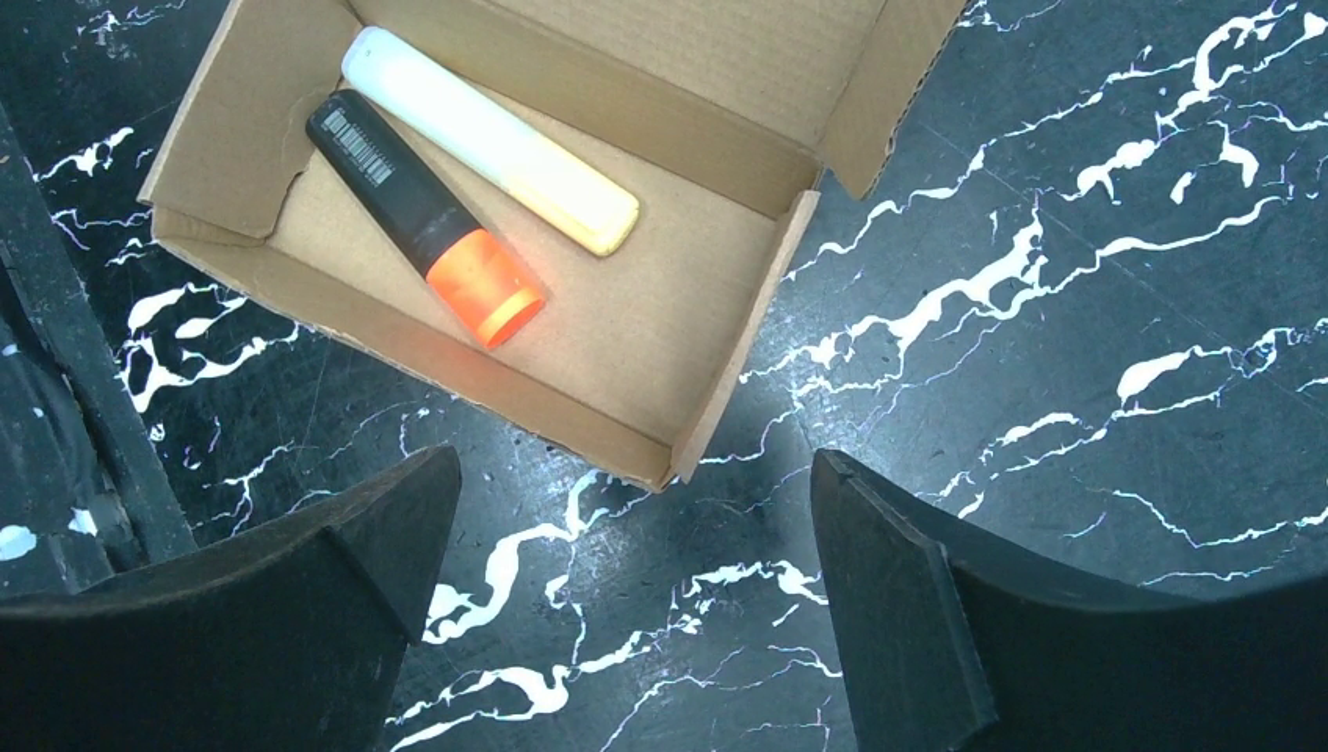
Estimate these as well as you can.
the yellow highlighter at (412, 86) distance to camera:
23.4 cm.
camera-to-paper box at (707, 94) distance:
18.7 cm.
the yellow highlighter at (412, 86) real width:
2.4 cm.
object width the orange-capped black marker at (462, 262):
2.6 cm.
the orange-capped black marker at (462, 262) estimated length:
10.6 cm.
approx. length of the yellow highlighter at (412, 86):
11.9 cm.
